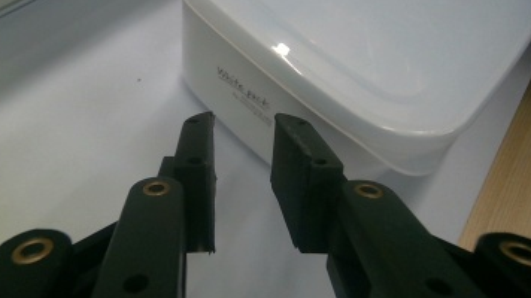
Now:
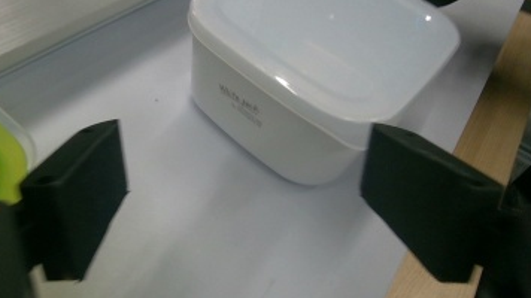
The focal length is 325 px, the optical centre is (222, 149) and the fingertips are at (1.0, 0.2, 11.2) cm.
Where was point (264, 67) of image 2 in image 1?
[276, 47]
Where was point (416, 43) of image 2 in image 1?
[489, 21]
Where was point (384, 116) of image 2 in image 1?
[440, 129]
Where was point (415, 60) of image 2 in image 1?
[481, 44]
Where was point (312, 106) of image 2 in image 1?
[341, 107]
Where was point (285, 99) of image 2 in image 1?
[303, 93]
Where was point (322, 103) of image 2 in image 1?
[355, 103]
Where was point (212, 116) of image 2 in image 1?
[208, 104]
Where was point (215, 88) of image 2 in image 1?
[212, 71]
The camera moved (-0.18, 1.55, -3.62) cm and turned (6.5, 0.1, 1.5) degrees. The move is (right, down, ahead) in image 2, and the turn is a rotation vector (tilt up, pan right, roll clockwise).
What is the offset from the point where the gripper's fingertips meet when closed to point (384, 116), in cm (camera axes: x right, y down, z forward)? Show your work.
Match in image 1: (440, 129)
Lens distortion: small
Without the rotation = (440, 129) rotated by (-6.5, -0.1, -1.5) degrees = (439, 160)
Parallax in x = 439 - 384 = 55 px
Pixels from centre = 439 - 222 = 217 px
Depth = (focal length · move right - pixels from centre · move ahead) / parallax = (325 · (-0.18) - 217 · (-3.62)) / 55 = (-58.5 - (-785.54)) / 55 = 727.04 / 55 = 13.2 cm
Right of the camera = (x - centre x) · depth / focal length = (384 - 222) · 13.2 / 325 = 6.6 cm
Down from the camera = (y - centre y) · depth / focal length = (116 - 149) · 13.2 / 325 = -1.3 cm
Offset = (right, down, depth) - fingertips = (6.6, -1.3, 13.2) - (1.0, 0.2, 11.2) = (5.6, -1.5, 2.0) cm
Would closing now pinch that exact spot? no
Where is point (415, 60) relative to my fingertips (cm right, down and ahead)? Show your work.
Match in image 1: (481, 44)
Lens distortion: small
Without the rotation = (481, 44) rotated by (-6.5, -0.1, -1.5) degrees = (470, 77)
Parallax in x = 470 - 415 = 55 px
Pixels from centre = 470 - 222 = 248 px
Depth = (focal length · move right - pixels from centre · move ahead) / parallax = (325 · (-0.18) - 248 · (-3.62)) / 55 = (-58.5 - (-897.76)) / 55 = 839.26 / 55 = 15.3 cm
Right of the camera = (x - centre x) · depth / focal length = (415 - 222) · 15.3 / 325 = 9.1 cm
Down from the camera = (y - centre y) · depth / focal length = (60 - 149) · 15.3 / 325 = -4.2 cm
Offset = (right, down, depth) - fingertips = (9.1, -4.2, 15.3) - (1.0, 0.2, 11.2) = (8.1, -4.4, 4.1) cm
Would closing now pinch that exact spot? no
